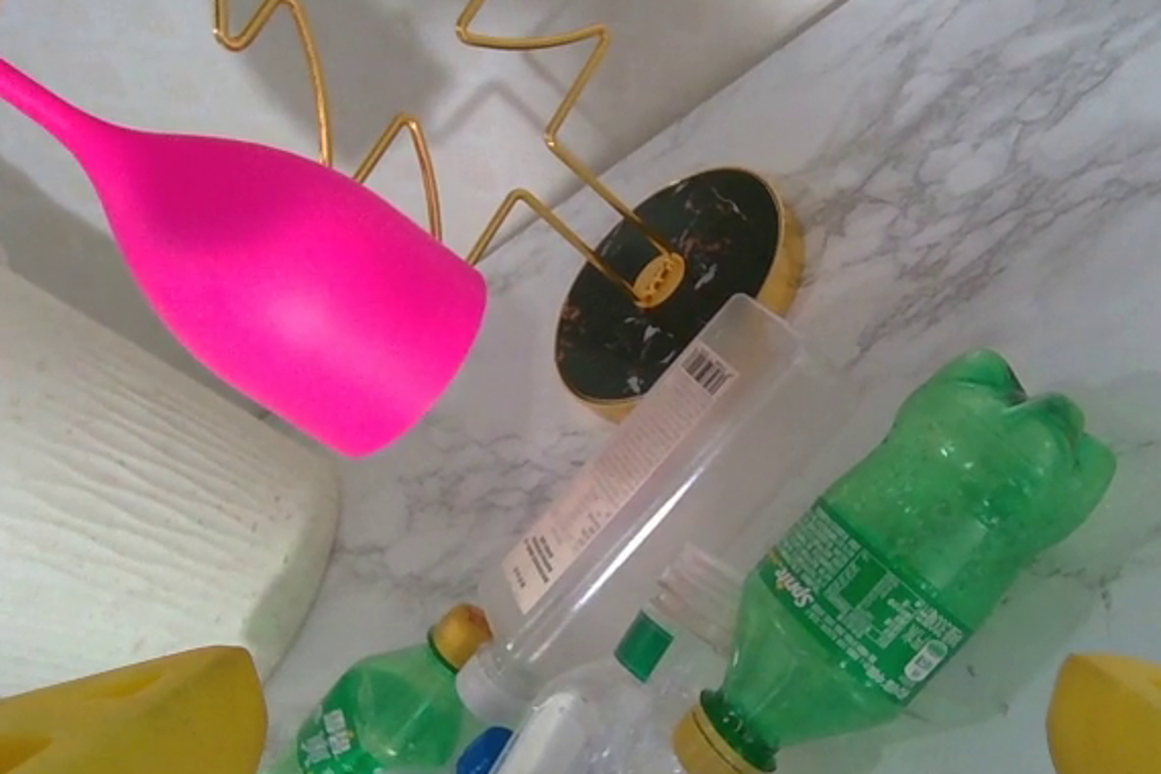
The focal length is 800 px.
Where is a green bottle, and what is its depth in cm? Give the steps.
Pixel: (917, 573)
Opposite edges: (730, 744), (1056, 395)
Apparent size = √((1056 − 730)² + (744 − 395)²) = 478 px
Real size ≈ 14.2 cm
Distance from the camera = focal length × real size / apparent size = 800 × 14.2 / 478 = 23.8 cm
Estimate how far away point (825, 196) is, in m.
0.412
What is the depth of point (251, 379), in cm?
24.8
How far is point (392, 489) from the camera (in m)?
0.542
